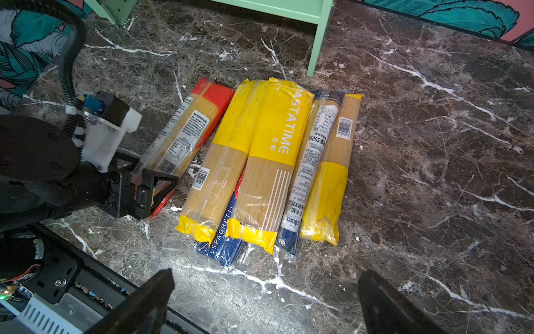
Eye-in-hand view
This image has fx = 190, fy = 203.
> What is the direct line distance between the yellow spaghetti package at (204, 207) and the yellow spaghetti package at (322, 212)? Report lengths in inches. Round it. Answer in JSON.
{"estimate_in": 7}
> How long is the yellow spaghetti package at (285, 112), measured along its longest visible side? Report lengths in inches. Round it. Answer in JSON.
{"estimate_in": 10}
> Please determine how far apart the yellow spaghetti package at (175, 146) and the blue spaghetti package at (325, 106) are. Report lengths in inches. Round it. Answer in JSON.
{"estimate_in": 11}
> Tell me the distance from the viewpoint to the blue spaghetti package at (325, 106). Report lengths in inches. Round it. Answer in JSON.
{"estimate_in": 13}
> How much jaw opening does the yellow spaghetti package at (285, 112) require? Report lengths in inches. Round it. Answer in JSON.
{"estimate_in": 3}
